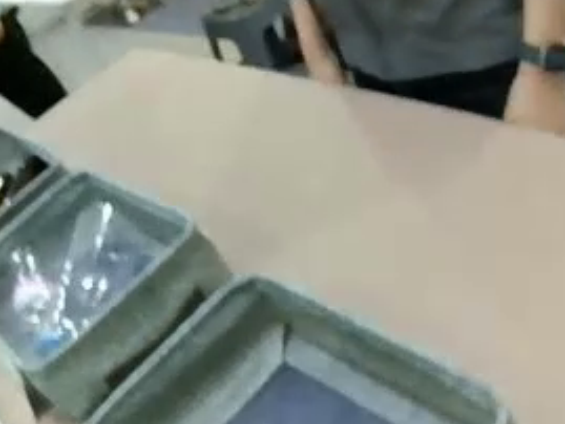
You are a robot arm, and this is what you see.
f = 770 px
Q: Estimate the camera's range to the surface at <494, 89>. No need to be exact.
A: 89 cm or so.
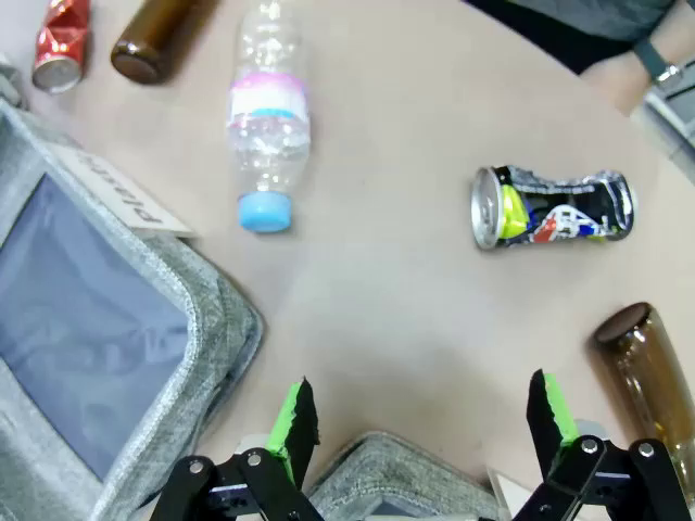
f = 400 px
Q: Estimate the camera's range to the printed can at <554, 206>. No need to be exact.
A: 21 cm or so.
